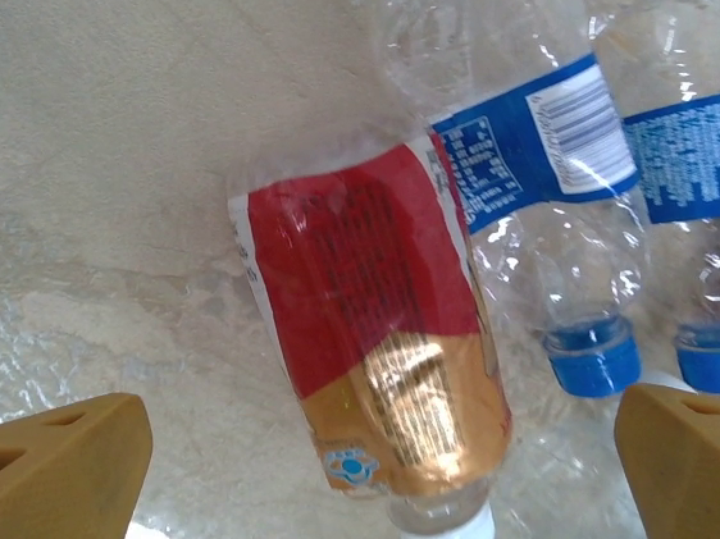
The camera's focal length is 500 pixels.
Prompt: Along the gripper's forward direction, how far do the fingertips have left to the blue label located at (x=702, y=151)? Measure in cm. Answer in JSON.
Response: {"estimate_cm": 9.6}

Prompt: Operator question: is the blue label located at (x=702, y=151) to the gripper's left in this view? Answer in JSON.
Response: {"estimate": false}

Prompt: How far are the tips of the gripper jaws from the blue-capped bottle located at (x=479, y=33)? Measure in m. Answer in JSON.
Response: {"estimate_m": 0.106}

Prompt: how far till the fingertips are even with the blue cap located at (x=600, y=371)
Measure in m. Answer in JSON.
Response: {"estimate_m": 0.064}

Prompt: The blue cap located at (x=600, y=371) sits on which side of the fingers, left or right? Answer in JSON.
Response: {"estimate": "right"}

